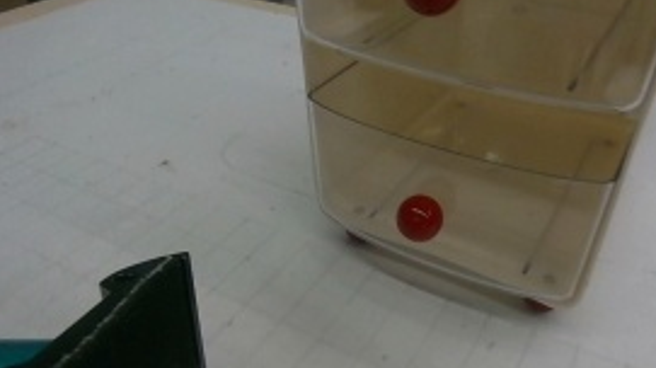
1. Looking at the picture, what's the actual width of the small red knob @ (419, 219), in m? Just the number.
0.016
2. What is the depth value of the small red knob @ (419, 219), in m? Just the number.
0.189
